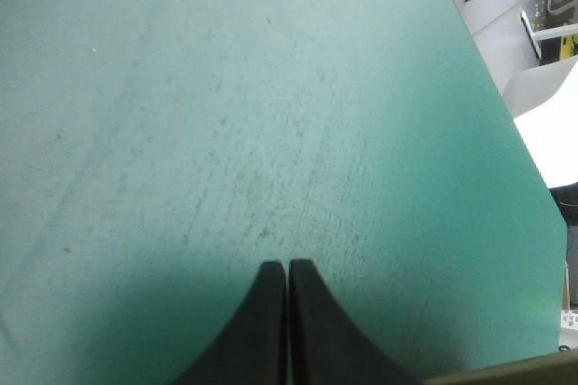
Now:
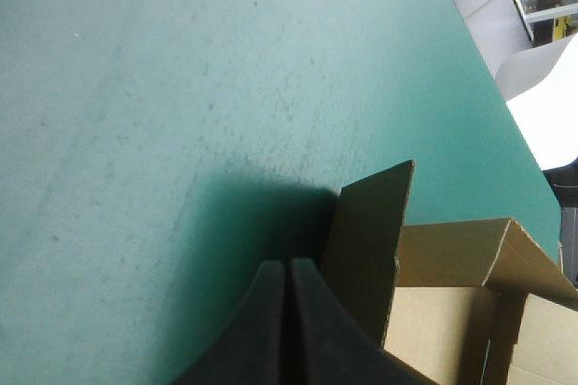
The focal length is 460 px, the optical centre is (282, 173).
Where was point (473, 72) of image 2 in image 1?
[481, 90]
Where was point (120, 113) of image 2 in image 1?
[134, 127]
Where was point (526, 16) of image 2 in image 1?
[533, 33]
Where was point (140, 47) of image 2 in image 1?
[155, 62]
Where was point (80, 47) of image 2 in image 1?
[98, 62]
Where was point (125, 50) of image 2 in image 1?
[141, 66]
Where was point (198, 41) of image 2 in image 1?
[211, 57]
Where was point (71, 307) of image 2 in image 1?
[80, 319]
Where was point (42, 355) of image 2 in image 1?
[50, 368]
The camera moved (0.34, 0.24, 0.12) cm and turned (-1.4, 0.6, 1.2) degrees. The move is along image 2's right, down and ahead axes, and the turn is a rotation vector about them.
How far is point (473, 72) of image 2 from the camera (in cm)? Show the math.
Same point in image 1: (481, 90)
Lens distortion: small
Without the rotation = (481, 90) rotated by (1.4, -0.6, -1.2) degrees = (474, 75)
Disparity in y = 75 - 72 = 3 px, too small to triangulate
Estimated depth ≈ 60.8 cm
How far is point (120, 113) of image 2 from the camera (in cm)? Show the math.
Same point in image 1: (134, 127)
Lens distortion: small
Without the rotation = (134, 127) rotated by (1.4, -0.6, -1.2) degrees = (127, 119)
Disparity in x = 127 - 120 = 7 px, too small to triangulate
Estimated depth ≈ 23.2 cm
